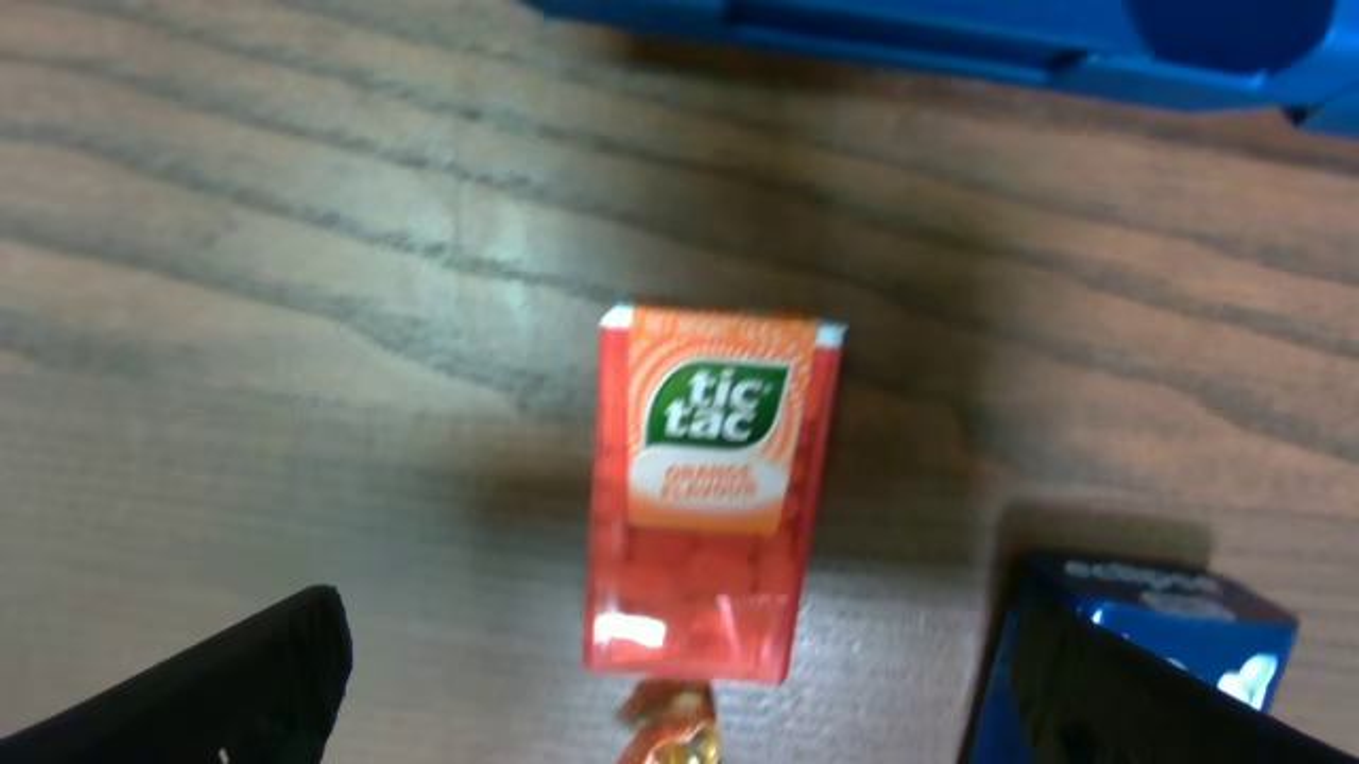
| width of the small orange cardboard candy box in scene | 3.7 centimeters |
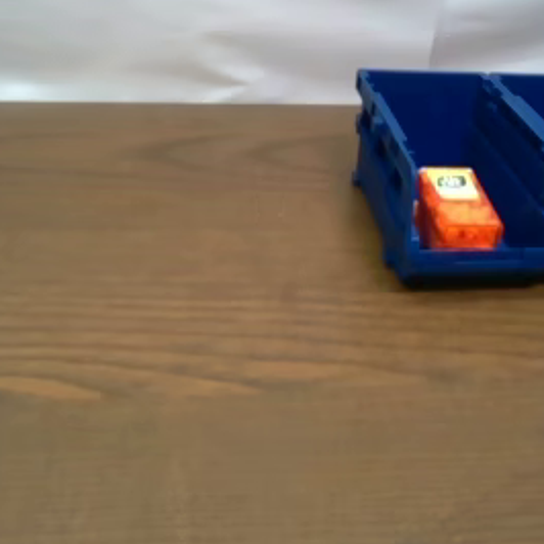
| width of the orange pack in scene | 4.4 centimeters |
